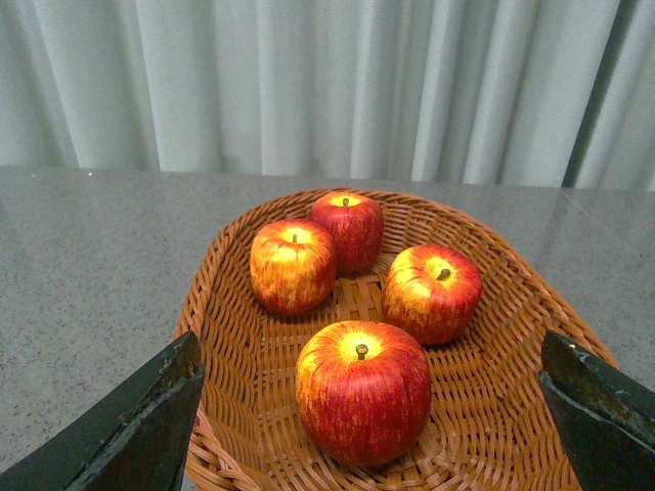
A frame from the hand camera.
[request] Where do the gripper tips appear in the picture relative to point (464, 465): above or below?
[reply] above
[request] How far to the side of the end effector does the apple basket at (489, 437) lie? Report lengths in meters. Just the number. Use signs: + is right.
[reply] 0.086
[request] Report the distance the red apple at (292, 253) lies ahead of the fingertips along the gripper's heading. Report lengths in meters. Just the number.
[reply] 0.177
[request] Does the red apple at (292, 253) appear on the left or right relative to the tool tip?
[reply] left
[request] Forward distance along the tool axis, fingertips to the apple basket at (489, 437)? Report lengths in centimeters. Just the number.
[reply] 7.3
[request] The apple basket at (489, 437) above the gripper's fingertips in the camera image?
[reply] no
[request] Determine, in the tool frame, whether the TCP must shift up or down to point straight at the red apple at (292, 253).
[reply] down
